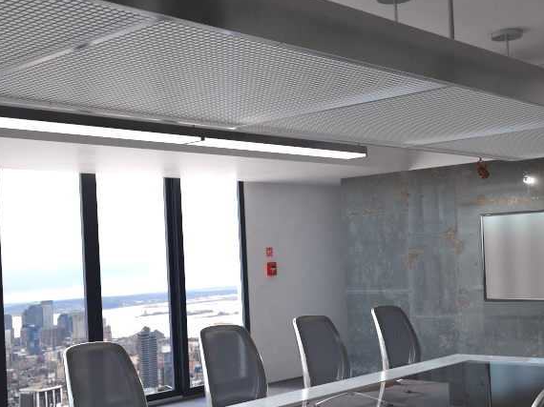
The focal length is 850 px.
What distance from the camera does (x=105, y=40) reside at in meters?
2.75

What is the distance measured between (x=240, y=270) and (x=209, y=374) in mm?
5229

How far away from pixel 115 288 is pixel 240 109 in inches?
213

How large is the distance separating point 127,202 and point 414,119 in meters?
5.23

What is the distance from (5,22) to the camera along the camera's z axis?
2.50m

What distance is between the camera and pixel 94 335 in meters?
8.82

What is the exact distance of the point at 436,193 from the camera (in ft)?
31.9

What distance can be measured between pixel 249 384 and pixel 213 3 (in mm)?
3357

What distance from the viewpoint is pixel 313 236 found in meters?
11.5

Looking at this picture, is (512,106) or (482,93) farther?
(512,106)

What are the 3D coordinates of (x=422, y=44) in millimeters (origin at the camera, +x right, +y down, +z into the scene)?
(607, -641, 3461)

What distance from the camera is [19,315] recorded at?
8.22m

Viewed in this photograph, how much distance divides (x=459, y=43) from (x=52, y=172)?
19.1 ft

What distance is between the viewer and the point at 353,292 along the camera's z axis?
10471 millimetres

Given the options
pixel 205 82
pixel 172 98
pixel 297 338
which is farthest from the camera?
pixel 297 338

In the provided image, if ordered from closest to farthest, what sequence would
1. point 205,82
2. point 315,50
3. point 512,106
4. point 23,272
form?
point 315,50 < point 205,82 < point 512,106 < point 23,272

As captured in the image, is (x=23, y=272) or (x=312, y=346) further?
(x=23, y=272)

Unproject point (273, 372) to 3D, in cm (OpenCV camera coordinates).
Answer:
(2, 216, 1071)

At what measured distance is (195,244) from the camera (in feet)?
32.6

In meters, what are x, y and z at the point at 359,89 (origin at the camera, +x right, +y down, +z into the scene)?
(0.38, -0.50, 3.75)

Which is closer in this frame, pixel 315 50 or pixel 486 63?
pixel 315 50

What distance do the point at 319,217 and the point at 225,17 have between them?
9089 millimetres

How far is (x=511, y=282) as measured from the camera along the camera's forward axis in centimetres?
893
